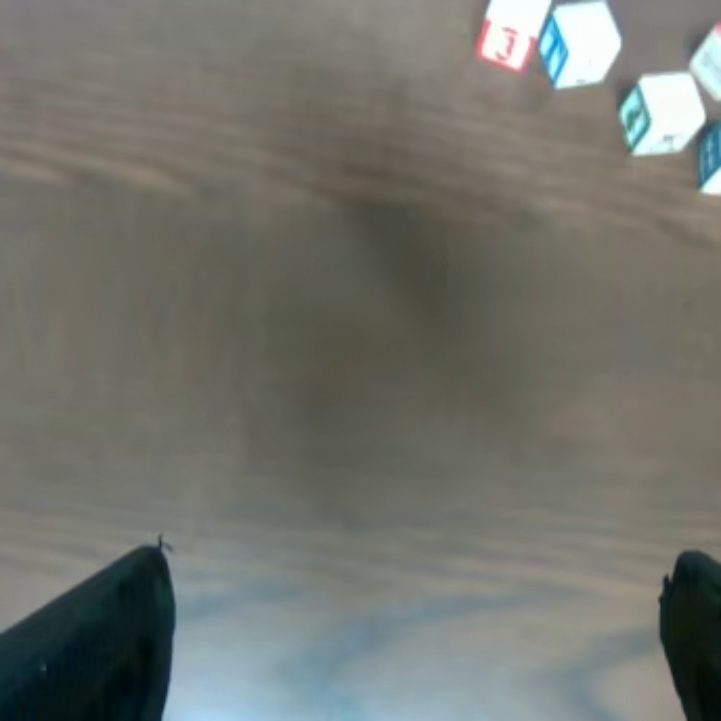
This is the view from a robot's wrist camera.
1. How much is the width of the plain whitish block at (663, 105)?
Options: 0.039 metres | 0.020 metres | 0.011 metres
0.039 metres
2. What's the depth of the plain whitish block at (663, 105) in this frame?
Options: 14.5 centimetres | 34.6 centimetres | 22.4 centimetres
34.6 centimetres
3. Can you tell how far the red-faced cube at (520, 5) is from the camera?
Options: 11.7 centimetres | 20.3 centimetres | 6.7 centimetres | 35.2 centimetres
35.2 centimetres
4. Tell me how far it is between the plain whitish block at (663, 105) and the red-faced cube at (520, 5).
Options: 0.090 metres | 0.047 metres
0.090 metres
